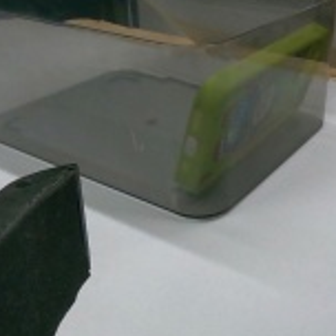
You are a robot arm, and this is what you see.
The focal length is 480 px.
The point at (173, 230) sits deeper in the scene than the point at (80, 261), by 166 mm.
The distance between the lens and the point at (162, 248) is 250 mm.
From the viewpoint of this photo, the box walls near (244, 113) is 251 mm away.
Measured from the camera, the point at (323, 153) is 319 mm away.
